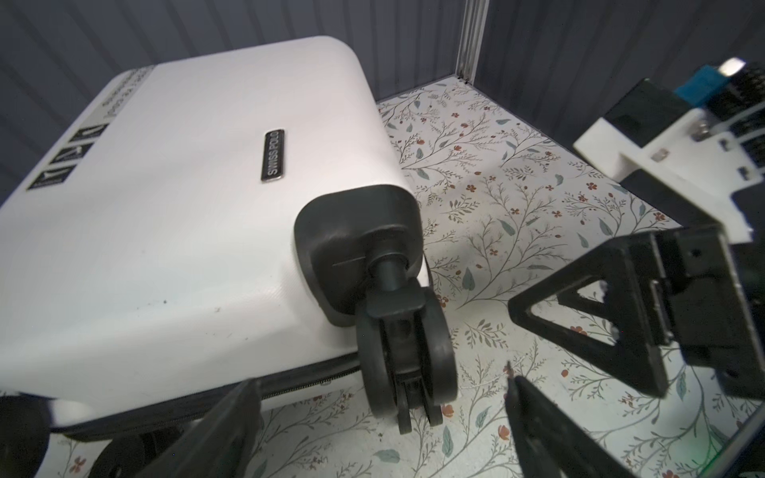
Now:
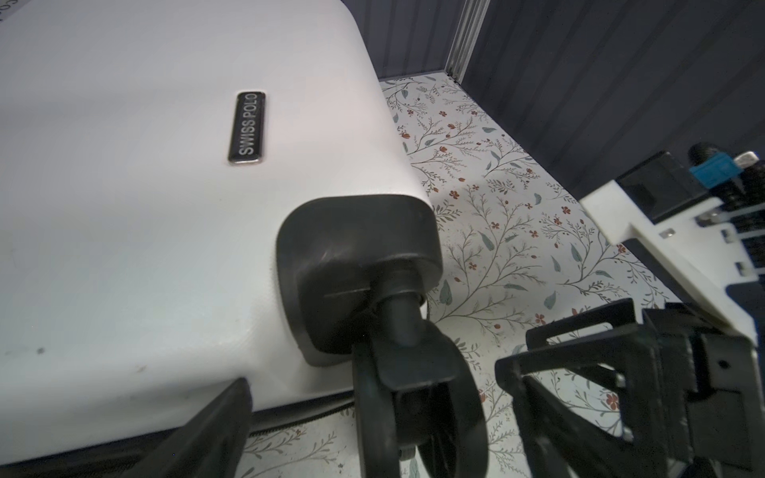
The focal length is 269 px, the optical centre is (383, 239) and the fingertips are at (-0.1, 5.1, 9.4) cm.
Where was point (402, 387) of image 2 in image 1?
[382, 315]
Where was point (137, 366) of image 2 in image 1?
[215, 307]
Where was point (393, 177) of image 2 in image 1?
[377, 173]
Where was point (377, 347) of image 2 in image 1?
[368, 295]
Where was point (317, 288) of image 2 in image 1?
[326, 260]
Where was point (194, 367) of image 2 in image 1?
[249, 313]
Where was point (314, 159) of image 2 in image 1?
[319, 170]
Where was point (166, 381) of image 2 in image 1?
[233, 323]
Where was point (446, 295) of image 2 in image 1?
[469, 281]
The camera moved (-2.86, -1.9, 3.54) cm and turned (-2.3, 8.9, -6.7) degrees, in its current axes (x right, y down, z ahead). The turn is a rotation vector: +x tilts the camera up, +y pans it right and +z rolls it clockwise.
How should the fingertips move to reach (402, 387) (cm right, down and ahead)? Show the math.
Same point in image 1: (382, 315)
Lens distortion: small
With the camera's turn undone = (382, 315) rotated by (2.3, -8.9, 6.7) degrees = (332, 301)
Disparity in y = 301 - 387 = -86 px
Pixels from centre = 301 - 239 = 62 px
Depth = (focal length * move down - pixels from centre * move ahead) / disparity = (269 * (-1.9) - 62 * 3.54) / (-86) = (-511.1 - 219.48) / (-86) = -730.58 / (-86) = 8.5 cm
Right of the camera ≈ 0.6 cm
Down from the camera ≈ 4.4 cm
From the fingertips = (right, down, depth) - fingertips = (0.6, 4.4, 8.5) - (-0.1, 5.1, 9.4) = (0.7, -0.7, -0.9) cm
Between the fingers? maybe
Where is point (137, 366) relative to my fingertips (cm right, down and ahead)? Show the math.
Same point in image 1: (215, 307)
Lens distortion: small
With the camera's turn undone = (215, 307) rotated by (2.3, -8.9, 6.7) degrees = (145, 278)
Disparity in y = 278 - 366 = -88 px
Pixels from centre = 278 - 239 = 39 px
Depth = (focal length * move down - pixels from centre * move ahead) / disparity = (269 * (-1.9) - 39 * 3.54) / (-88) = (-511.1 - 138.06) / (-88) = -649.16 / (-88) = 7.4 cm
Right of the camera ≈ -6.8 cm
Down from the camera ≈ 3.3 cm
From the fingertips = (right, down, depth) - fingertips = (-6.8, 3.3, 7.4) - (-0.1, 5.1, 9.4) = (-6.7, -1.8, -2.0) cm
Between the fingers? no
